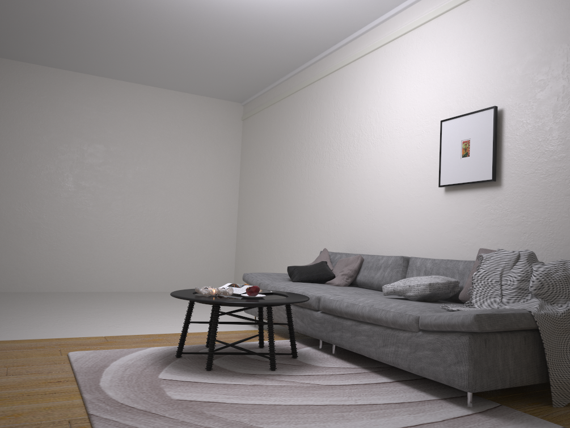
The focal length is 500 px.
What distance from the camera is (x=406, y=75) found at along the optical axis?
15.8ft

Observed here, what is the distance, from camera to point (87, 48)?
656cm

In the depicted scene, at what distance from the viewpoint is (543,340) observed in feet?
8.51

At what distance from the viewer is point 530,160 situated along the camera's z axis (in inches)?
139

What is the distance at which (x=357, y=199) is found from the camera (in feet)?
17.8

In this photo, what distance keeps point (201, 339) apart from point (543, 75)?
326cm

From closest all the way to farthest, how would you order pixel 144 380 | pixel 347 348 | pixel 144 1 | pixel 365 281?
1. pixel 144 380
2. pixel 347 348
3. pixel 365 281
4. pixel 144 1

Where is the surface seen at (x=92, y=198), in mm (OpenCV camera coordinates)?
(-2853, -231, 7554)

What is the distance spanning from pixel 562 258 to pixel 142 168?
246 inches

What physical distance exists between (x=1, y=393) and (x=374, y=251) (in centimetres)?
348

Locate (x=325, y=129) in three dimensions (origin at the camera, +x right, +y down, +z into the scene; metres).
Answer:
(0.50, -1.04, 6.13)

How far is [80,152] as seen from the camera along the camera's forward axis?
7.51m

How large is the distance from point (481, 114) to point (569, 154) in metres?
0.80

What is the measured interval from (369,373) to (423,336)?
0.57 m

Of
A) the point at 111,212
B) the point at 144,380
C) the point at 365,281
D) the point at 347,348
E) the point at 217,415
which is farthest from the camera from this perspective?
the point at 111,212

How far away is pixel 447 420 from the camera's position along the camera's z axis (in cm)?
231

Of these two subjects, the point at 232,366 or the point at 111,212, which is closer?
the point at 232,366

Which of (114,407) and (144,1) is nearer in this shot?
(114,407)

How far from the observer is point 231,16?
5.40 metres

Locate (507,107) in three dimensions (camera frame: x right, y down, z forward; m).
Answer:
(1.68, -0.81, 3.73)

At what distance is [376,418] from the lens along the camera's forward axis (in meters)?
2.30

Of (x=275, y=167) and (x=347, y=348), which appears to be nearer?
(x=347, y=348)

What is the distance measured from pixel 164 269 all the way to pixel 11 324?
3.51 meters
